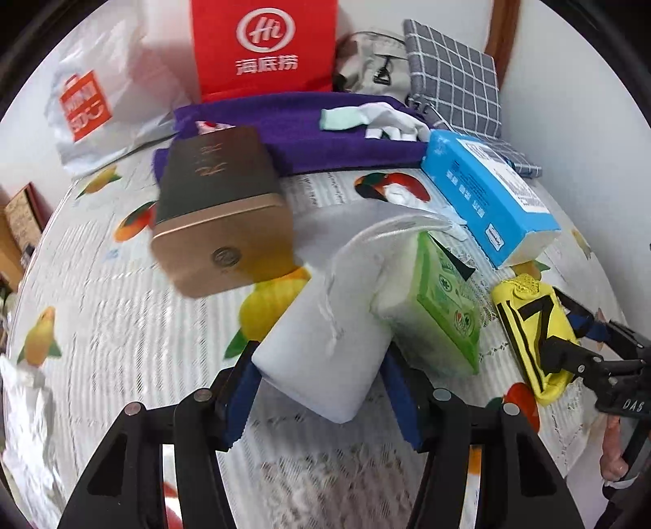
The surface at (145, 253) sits 17.3 cm from the camera.
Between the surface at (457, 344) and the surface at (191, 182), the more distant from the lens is the surface at (191, 182).
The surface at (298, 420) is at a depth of 12.0 cm.
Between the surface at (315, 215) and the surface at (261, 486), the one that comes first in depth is the surface at (261, 486).
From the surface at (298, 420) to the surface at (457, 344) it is 9.0 cm.
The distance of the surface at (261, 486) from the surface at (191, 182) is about 17.7 cm.
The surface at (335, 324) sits 10.2 cm from the camera.
